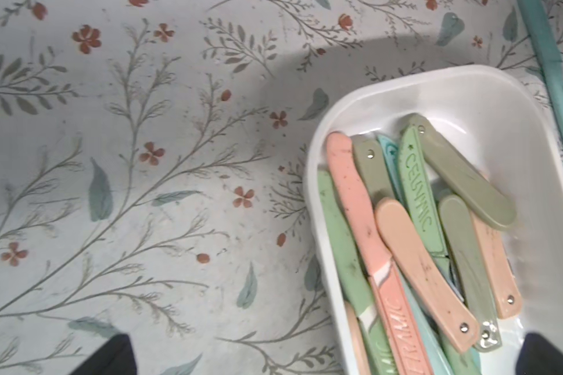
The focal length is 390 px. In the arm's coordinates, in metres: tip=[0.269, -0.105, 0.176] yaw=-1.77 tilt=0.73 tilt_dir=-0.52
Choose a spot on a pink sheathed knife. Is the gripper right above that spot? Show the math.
Pink sheathed knife: at (392, 305)
Where the gripper would land: (256, 273)
Offset right in the picture ~ 0.079 m
Offset up in the picture ~ -0.018 m
Picture right, in the arm's axes = (cos(yaw), sin(yaw)) = (cos(-1.77), sin(-1.77)) = (-0.198, -0.980)
Picture up, in the arm's axes = (-sin(yaw), cos(yaw)) = (0.980, -0.198)
Move = offset right * picture right + offset up * picture up = 0.079 * (-0.198, -0.980) + (-0.018) * (0.980, -0.198) = (-0.033, -0.074) m
Target = tip + move = (0.269, -0.105) + (-0.033, -0.074) = (0.236, -0.179) m
Length of the move = sqrt((-0.033)**2 + (-0.074)**2) = 0.081 m
Lined up (within 0.02 m)? 0.081 >= 0.02, so no
